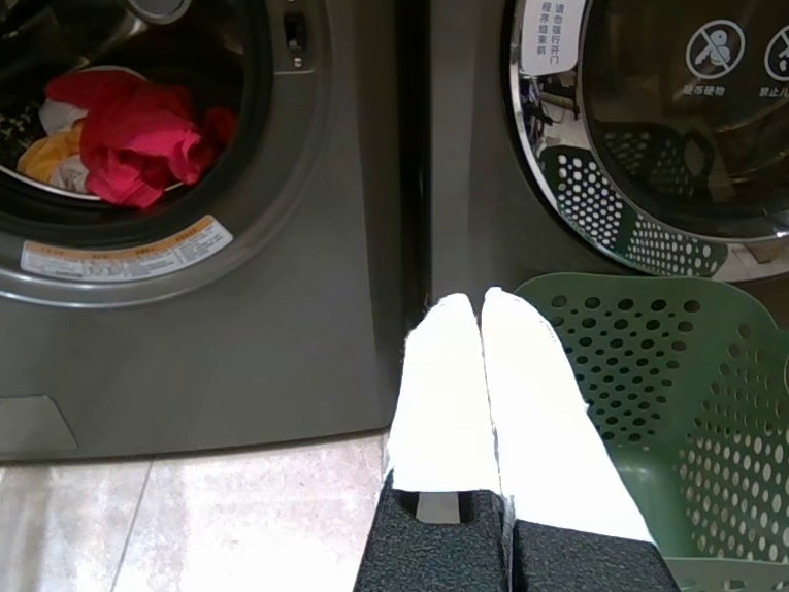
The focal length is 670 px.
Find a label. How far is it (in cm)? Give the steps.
Location: (129, 264)
Opposite edges: (23, 269), (232, 239)
Span in pixels = √((232 − 23)² + (269 − 239)²) = 211 px
True span ≈ 23.2 cm
Distance = focal length × true span ÷ span in pixels = 670 × 23.2 ÷ 211 = 73.7 cm
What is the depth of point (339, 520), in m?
0.888
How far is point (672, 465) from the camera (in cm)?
91.0
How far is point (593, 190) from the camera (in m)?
0.699
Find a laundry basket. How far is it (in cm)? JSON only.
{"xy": [680, 350], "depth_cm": 82.5}
